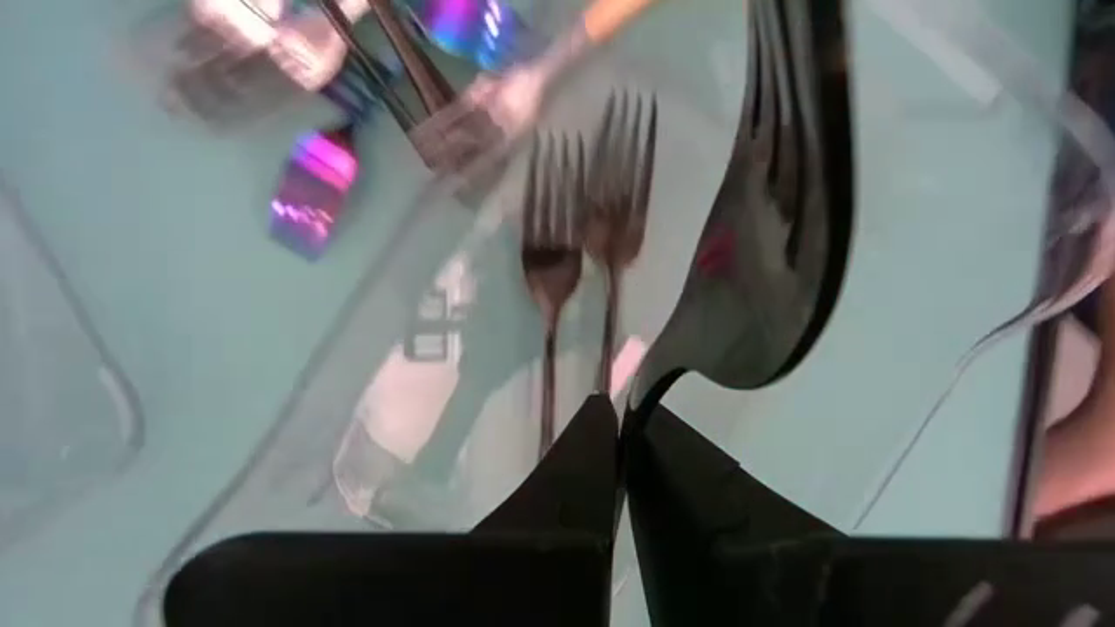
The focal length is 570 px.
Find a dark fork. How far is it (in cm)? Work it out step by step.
Position in the image: (621, 175)
Endpoints: (586, 239), (640, 246)
Size in the image = √((640 − 586)² + (246 − 239)²) = 54 px
Physical size ≈ 2.4 cm
Distance = focal length × physical size / size in the image = 570 × 2.4 / 54 = 25.3 cm
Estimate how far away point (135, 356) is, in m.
0.225
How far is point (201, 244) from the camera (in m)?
0.223
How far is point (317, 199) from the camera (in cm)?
21.5
